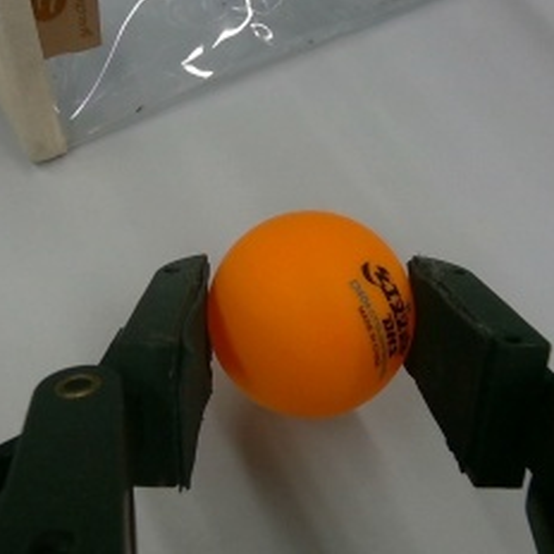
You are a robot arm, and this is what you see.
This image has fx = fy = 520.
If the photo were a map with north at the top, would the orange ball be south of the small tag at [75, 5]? Yes.
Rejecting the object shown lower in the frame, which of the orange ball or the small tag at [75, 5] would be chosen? The small tag.
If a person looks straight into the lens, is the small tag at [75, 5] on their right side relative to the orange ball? Yes.
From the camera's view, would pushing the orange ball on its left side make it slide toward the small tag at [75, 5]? No.
